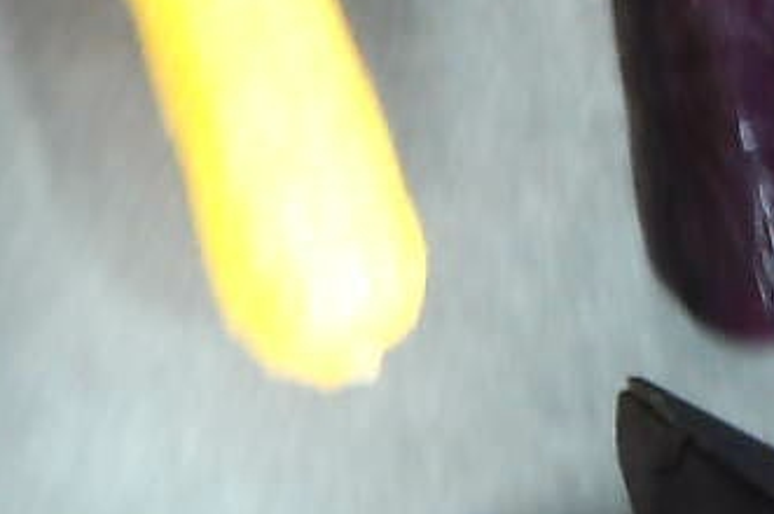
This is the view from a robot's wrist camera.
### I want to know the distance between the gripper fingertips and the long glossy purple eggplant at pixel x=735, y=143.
Around 15 centimetres.

